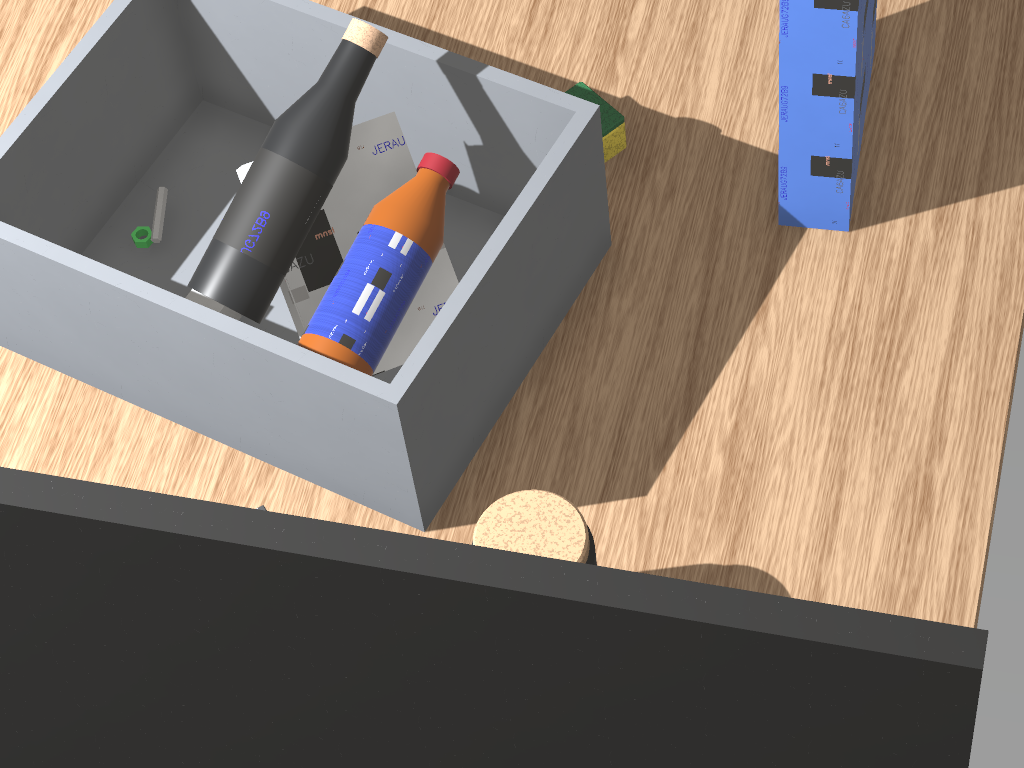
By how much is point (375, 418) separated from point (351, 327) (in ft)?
0.260

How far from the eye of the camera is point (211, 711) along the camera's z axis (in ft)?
4.376

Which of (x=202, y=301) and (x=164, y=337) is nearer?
(x=164, y=337)

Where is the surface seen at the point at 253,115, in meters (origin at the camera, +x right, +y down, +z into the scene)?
(-0.218, -0.226, 2.097)

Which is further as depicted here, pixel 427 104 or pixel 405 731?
pixel 427 104

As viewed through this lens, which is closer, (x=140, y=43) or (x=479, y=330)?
(x=479, y=330)

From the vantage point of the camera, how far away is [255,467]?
1904 mm

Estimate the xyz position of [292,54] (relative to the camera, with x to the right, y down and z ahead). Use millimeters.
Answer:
(-176, -264, 1993)

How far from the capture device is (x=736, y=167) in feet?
6.665

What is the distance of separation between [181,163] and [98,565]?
90.5cm

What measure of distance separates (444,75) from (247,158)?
24.5cm

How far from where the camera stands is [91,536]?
1.198 metres

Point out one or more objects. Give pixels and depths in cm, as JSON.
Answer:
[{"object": "bottle", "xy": [288, 183], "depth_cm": 180.0}]

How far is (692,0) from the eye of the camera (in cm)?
214.1

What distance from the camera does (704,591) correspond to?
113.2cm

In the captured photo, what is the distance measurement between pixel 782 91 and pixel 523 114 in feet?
0.646

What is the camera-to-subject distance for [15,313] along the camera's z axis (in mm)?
1927

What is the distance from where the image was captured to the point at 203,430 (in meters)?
1.919
